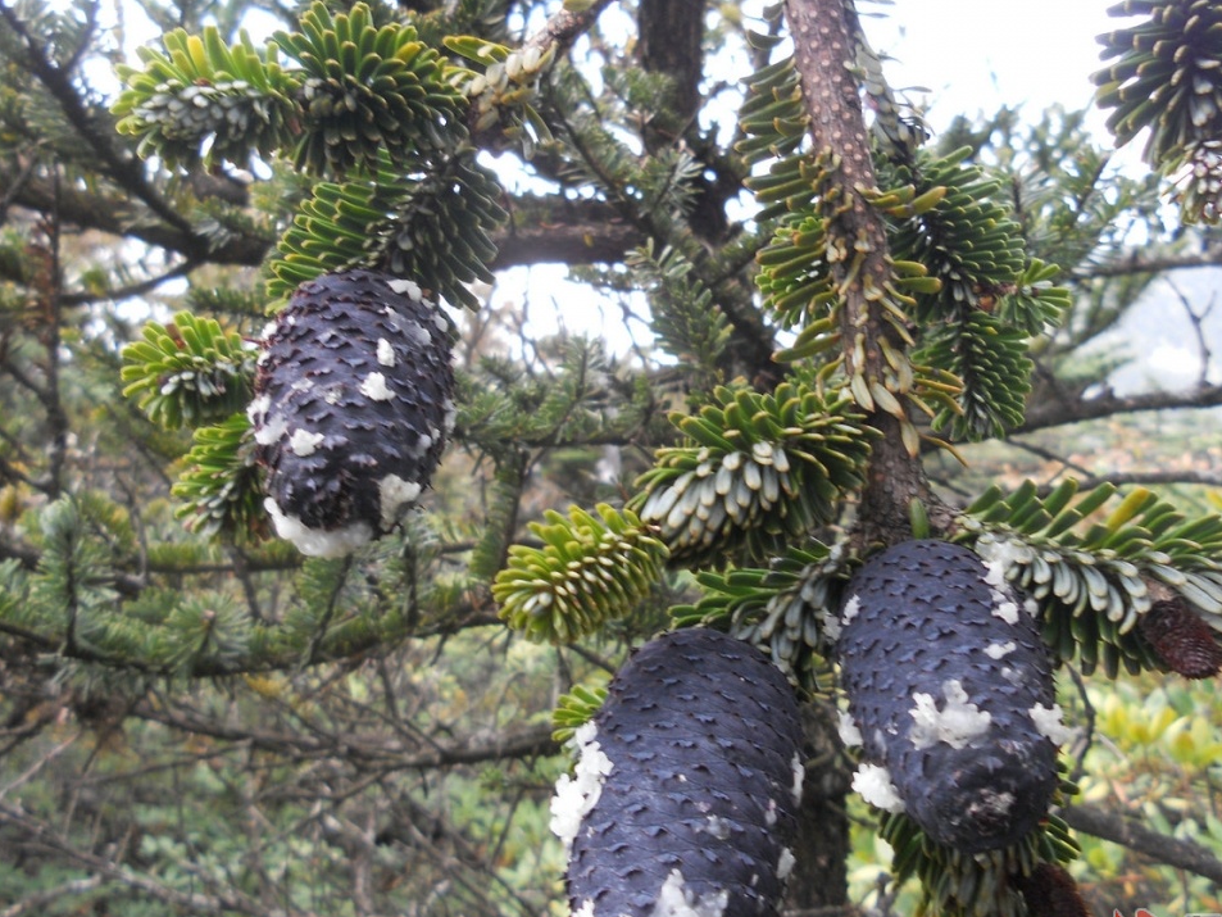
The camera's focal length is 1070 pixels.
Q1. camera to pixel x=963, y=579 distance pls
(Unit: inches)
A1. About 11.0 inches from the camera.

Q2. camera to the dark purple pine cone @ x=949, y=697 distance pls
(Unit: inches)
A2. About 10.2 inches from the camera.

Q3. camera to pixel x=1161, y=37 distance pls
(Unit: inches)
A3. About 12.0 inches from the camera.

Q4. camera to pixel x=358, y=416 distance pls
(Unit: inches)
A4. About 11.5 inches from the camera.

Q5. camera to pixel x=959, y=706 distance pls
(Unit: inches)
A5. About 10.1 inches from the camera.

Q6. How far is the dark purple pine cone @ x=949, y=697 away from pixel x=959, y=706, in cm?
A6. Around 0.3 centimetres.

